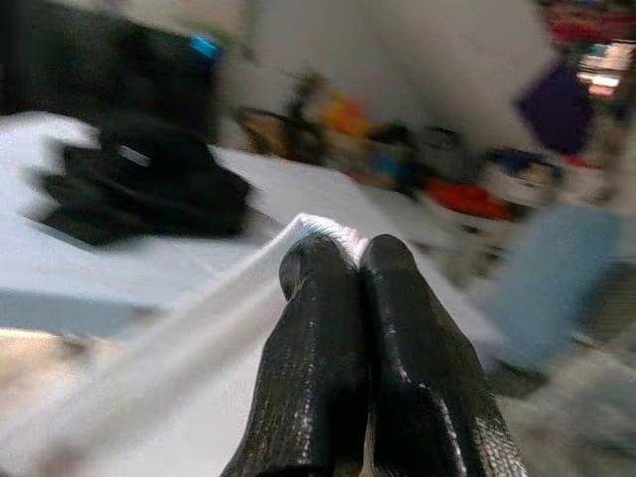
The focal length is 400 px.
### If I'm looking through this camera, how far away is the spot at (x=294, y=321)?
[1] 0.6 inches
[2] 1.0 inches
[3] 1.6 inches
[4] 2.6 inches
[4] 2.6 inches

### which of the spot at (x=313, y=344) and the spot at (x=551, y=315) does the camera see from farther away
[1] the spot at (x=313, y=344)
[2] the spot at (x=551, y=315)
[2] the spot at (x=551, y=315)

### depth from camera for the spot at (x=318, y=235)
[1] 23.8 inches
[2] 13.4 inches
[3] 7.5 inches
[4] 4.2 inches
[4] 4.2 inches

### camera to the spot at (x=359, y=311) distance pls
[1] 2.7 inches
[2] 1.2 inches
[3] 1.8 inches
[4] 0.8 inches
[1] 2.7 inches

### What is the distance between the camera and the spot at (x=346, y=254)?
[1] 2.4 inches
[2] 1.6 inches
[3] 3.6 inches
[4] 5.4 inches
[3] 3.6 inches

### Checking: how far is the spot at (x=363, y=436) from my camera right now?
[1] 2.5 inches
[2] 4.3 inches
[1] 2.5 inches

